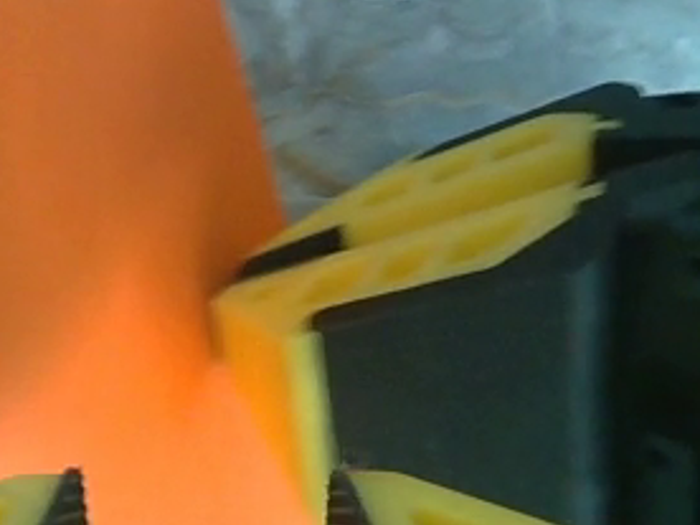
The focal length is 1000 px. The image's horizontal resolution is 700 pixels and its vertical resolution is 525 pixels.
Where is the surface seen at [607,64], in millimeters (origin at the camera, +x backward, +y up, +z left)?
(-222, 43, -55)

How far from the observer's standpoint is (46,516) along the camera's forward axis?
0.254 feet

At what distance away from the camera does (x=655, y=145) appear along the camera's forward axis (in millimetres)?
144

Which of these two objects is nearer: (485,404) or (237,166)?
(485,404)

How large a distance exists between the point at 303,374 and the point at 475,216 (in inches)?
1.23

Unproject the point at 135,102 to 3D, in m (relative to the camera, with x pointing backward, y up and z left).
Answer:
(-0.152, 0.025, 0.033)

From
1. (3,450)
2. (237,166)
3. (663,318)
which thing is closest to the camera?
(663,318)

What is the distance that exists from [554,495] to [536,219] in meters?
0.033

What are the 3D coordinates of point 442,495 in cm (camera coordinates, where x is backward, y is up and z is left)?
(-8.6, -1.9, -0.7)

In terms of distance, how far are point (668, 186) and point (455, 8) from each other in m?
0.085

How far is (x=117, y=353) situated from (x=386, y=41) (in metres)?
0.076

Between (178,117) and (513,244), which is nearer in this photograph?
(513,244)

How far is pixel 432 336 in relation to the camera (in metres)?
0.122

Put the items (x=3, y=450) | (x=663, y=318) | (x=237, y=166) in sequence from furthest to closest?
(x=237, y=166)
(x=3, y=450)
(x=663, y=318)

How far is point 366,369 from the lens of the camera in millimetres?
127

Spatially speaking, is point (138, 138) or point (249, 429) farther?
point (249, 429)

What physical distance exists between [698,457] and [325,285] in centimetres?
5.1

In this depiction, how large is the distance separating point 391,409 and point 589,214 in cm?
3.4

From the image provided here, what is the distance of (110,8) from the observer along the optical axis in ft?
0.483

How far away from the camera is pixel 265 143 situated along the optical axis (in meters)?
0.171

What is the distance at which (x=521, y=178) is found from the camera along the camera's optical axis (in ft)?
0.493

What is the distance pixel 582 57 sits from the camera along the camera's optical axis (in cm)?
21.7

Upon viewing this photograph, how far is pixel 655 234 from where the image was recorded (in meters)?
0.114
